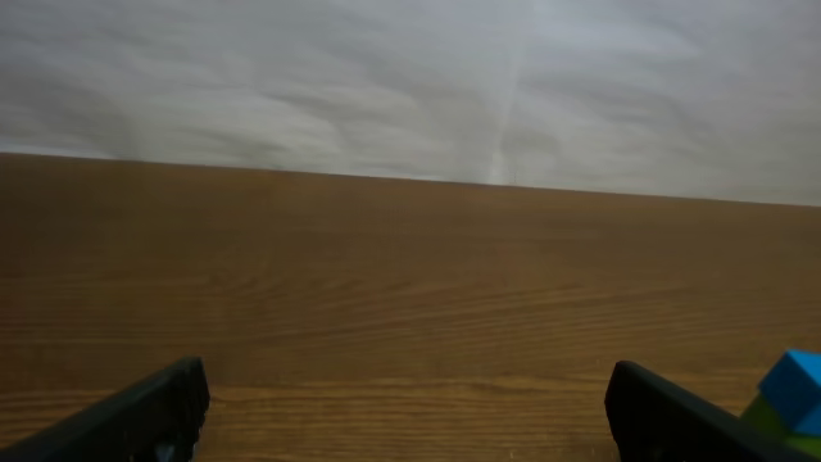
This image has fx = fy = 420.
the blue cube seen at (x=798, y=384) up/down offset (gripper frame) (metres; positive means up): -0.08
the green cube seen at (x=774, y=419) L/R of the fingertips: right
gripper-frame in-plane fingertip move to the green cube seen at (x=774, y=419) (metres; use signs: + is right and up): 0.19, -0.11
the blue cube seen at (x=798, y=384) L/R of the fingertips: right
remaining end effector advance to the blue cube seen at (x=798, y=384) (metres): 0.08
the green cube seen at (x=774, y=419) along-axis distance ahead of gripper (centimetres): 8
